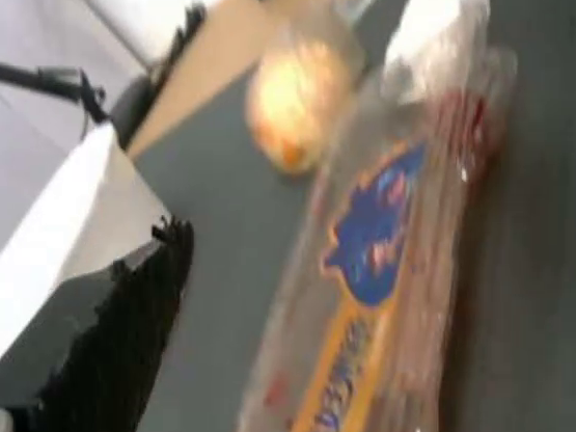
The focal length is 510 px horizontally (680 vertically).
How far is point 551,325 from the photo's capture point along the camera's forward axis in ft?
0.56

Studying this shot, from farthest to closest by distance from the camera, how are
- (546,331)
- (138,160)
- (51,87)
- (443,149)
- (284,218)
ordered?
(51,87), (138,160), (284,218), (443,149), (546,331)

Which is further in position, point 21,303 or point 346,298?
point 21,303

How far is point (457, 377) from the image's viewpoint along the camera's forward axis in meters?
0.19

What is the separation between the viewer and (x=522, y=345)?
0.571 ft

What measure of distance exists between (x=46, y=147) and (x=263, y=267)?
1.10m

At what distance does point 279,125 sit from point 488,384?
20.2 cm

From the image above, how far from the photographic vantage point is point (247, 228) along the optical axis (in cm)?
35.9

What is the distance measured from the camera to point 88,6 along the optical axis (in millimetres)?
1008

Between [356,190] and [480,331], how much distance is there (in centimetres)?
7.8

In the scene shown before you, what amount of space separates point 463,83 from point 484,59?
22 millimetres

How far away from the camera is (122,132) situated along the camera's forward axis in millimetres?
856

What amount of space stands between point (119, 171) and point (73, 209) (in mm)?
137

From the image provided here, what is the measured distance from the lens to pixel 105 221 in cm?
37.2

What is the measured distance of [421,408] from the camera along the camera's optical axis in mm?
171

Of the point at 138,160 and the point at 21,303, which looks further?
the point at 138,160

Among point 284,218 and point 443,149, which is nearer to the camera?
point 443,149

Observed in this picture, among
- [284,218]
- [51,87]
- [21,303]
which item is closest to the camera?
[284,218]

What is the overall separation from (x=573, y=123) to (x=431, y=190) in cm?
6.6

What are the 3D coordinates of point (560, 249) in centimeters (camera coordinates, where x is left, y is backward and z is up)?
(-10.4, -18.0, -1.0)

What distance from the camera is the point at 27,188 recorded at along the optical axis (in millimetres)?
1222

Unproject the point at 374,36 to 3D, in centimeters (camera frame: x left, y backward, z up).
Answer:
(-6.3, -36.5, 9.8)

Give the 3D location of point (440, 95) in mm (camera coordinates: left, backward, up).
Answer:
(-73, -234, 43)
